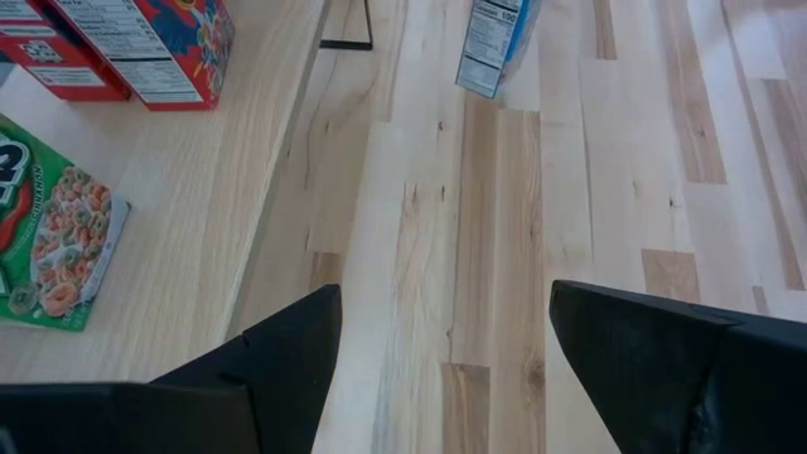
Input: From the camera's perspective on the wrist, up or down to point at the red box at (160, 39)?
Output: Up.
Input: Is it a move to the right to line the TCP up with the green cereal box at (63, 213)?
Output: No.
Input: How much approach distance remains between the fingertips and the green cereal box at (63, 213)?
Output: 7.6 centimeters.
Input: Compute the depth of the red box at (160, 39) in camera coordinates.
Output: 20.2 centimeters.
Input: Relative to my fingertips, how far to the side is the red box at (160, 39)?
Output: Left by 13.4 centimeters.
